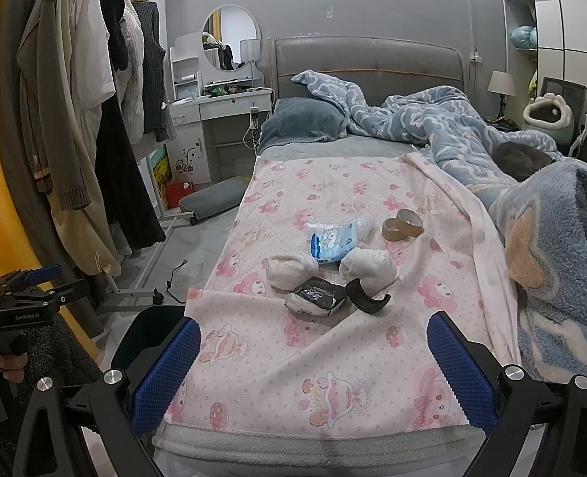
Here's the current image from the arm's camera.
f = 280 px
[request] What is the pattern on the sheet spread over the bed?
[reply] Pink cartoon figures and small dots
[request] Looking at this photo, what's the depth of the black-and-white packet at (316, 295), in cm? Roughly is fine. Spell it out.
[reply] Twenty-nine centimetres
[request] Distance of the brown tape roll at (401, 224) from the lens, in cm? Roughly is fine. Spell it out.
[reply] Forty-three centimetres
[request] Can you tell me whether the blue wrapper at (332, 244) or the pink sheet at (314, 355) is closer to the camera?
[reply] The pink sheet
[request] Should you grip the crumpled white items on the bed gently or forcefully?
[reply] Gently
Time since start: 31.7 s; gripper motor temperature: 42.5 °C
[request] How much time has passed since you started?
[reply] 31.7 seconds have passed since the start.
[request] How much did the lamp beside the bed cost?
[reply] I can't tell the lamp's price from a photo.
